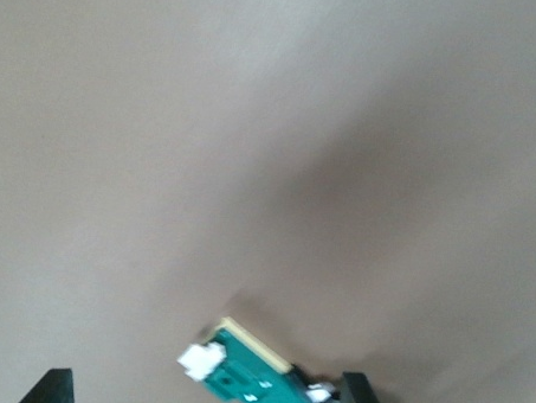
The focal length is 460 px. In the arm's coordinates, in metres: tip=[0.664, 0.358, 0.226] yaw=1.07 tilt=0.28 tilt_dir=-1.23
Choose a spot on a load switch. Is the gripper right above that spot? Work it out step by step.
Load switch: pixel (245, 373)
Spot straight below the gripper: (279, 199)
Gap right in the picture ≈ -0.021 m
Gap up in the picture ≈ -0.144 m
Picture right, in the arm's axes = (cos(yaw), sin(yaw)) = (cos(1.07), sin(1.07)) = (0.480, 0.877)
Picture up, in the arm's axes = (-sin(yaw), cos(yaw)) = (-0.877, 0.480)
Move = gap right × picture right + gap up × picture up = -0.021 × (0.480, 0.877) + (-0.144) × (-0.877, 0.480) = (0.116, -0.088) m
Goal = tip + move = (0.664, 0.358) + (0.116, -0.088) = (0.780, 0.270) m
Distance to move = √(0.116² + (-0.088)²) = 0.146 m
Lined up (within 0.02 m)? 0.146 ≥ 0.02, so no
